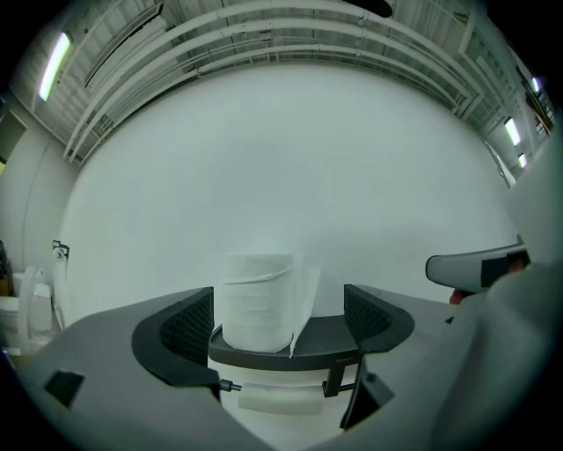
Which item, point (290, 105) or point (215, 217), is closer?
point (215, 217)

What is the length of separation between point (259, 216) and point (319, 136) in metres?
0.273

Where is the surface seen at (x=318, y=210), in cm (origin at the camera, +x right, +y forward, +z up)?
(7.1, 24.4, 2.6)

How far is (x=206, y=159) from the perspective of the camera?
12.25 inches

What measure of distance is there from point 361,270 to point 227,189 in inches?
12.14

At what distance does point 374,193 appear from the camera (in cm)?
24.9

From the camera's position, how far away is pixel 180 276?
0.726 ft

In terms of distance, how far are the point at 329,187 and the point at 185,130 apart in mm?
567

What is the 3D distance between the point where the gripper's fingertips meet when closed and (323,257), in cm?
12.5

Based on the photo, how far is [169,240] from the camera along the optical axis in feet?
0.808

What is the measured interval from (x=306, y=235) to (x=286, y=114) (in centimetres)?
39.0

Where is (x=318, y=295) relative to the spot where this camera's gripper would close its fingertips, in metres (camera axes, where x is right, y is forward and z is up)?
(0.052, 0.090, -0.063)

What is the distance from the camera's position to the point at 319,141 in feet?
0.999

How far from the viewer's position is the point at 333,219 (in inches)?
9.33

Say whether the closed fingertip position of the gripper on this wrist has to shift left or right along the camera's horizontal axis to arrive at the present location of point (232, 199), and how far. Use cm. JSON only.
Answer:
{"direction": "left", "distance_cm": 10.9}

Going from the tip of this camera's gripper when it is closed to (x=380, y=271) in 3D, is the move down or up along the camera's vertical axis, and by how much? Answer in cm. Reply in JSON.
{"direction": "down", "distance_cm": 3.2}

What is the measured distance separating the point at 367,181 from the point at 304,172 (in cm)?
14.3

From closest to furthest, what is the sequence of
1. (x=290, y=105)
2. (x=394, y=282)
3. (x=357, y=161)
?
1. (x=394, y=282)
2. (x=357, y=161)
3. (x=290, y=105)

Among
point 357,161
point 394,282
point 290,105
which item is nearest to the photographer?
point 394,282

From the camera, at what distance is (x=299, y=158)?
28.8 cm

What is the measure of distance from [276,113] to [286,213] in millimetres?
363

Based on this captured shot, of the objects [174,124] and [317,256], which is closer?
[317,256]

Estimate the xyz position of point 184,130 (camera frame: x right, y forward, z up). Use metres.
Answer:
(-0.378, 0.385, 0.367)

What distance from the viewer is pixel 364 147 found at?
0.956 ft

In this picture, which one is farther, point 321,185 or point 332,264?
point 321,185

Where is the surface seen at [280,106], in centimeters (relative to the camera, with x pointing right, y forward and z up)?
(-0.4, 37.3, 41.4)

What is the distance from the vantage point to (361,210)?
23.9 cm
